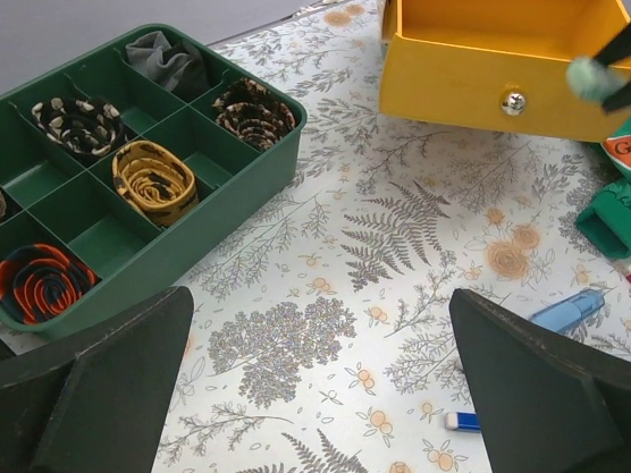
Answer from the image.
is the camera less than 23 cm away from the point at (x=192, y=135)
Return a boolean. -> False
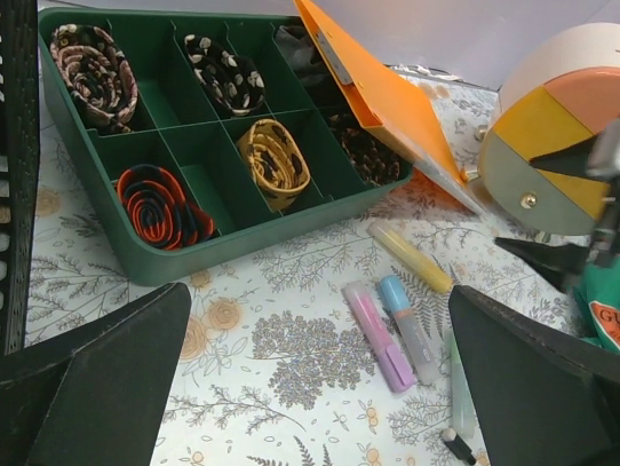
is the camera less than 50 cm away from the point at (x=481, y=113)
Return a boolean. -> False
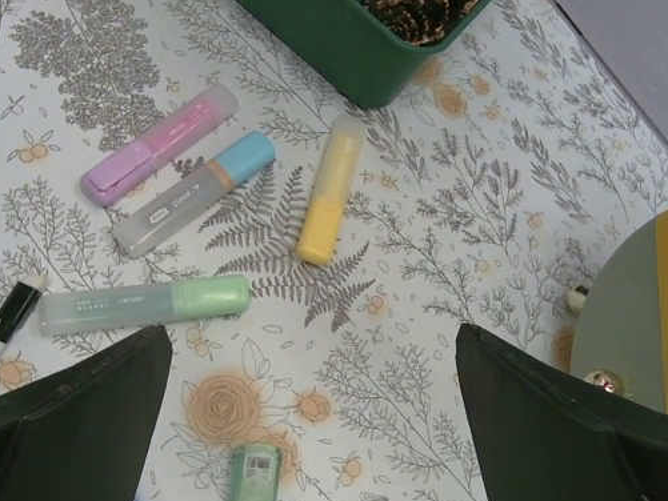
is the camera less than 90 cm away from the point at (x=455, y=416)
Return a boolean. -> True
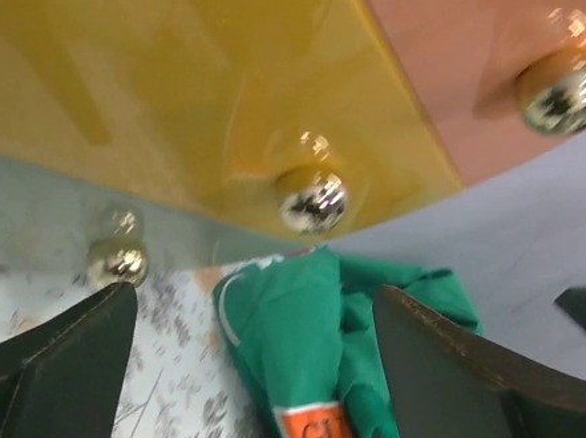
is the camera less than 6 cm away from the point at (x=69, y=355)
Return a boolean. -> False
